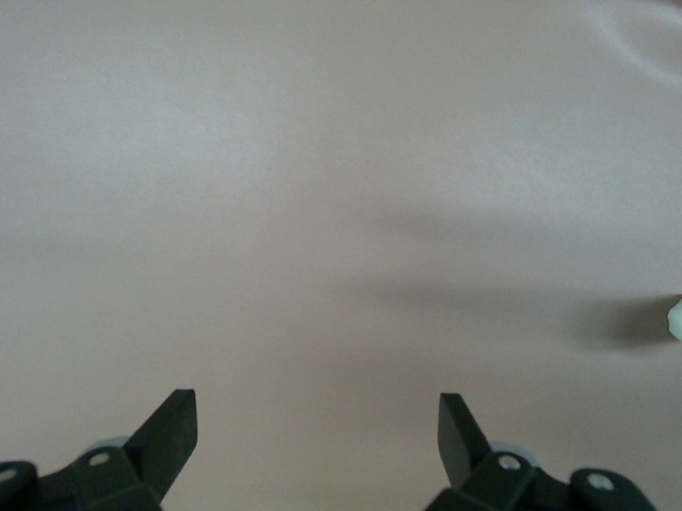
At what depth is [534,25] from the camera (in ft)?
1.707

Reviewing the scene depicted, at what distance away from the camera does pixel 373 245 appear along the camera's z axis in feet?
1.842

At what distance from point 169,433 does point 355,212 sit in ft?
1.457

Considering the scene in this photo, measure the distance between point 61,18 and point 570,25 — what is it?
62.1 centimetres

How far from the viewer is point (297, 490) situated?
632mm

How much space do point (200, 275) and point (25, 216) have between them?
0.227 m

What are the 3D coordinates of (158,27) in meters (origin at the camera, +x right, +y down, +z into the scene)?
(-0.221, -0.277, 0.486)

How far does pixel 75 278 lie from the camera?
1.762 ft

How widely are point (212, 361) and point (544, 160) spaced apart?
0.533m

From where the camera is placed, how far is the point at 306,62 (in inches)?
19.98

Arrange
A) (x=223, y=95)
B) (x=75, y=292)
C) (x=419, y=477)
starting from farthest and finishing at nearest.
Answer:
1. (x=419, y=477)
2. (x=75, y=292)
3. (x=223, y=95)

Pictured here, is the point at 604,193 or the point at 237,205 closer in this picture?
the point at 237,205

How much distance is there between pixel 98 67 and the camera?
0.490m

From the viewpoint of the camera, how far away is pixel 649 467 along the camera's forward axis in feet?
2.213

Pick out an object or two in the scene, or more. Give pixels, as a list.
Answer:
- can [676,319]

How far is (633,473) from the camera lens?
0.674m

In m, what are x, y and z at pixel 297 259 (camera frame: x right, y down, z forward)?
(-0.062, -0.001, 0.556)

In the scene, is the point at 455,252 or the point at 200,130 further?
the point at 455,252
